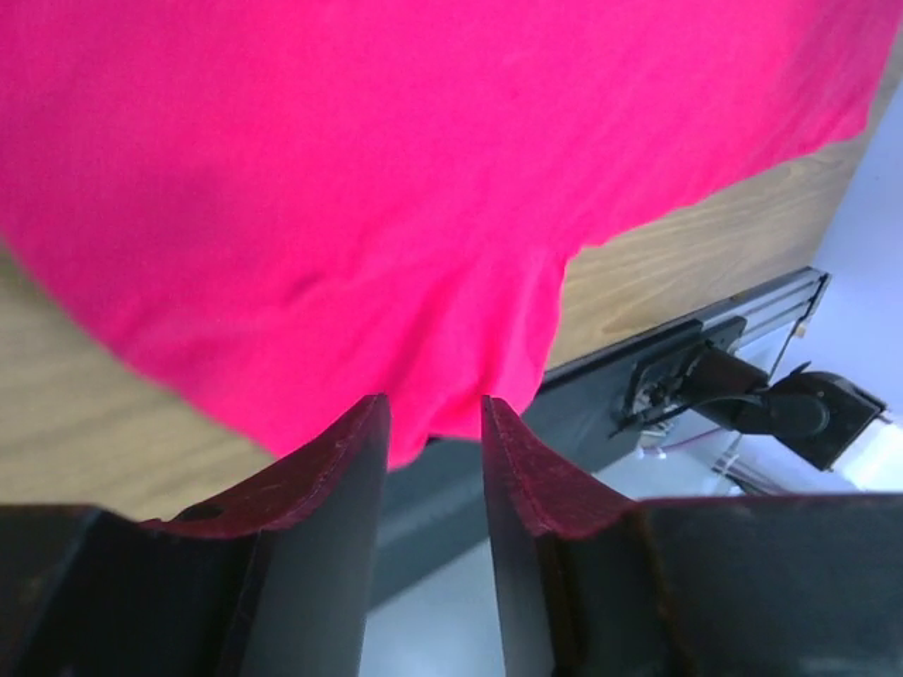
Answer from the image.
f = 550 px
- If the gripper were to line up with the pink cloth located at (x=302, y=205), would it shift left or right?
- Left, that's it.
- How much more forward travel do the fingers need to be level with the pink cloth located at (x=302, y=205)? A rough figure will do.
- Approximately 7 centimetres.
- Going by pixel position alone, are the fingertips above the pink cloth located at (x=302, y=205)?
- No.
